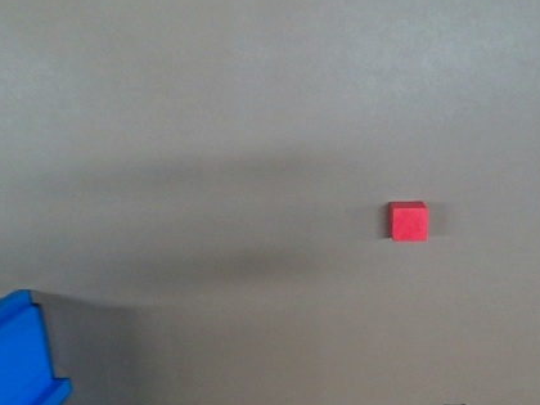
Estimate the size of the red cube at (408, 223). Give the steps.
Physical span: about 3.9 cm
Opposite edges: (408, 202), (408, 241)
Span in the image = 241 - 202 = 39 px
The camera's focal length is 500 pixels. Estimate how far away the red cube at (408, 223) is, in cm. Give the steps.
Distance from the camera = focal length * physical span / span in the image = 500 * 3.9 / 39 = 50.0 cm
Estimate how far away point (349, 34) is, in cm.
48.6
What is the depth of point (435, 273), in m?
0.548
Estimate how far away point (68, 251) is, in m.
0.557
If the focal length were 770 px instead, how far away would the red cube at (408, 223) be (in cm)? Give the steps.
Distance from the camera = focal length * physical span / span in the image = 770 * 3.9 / 39 = 77.0 cm
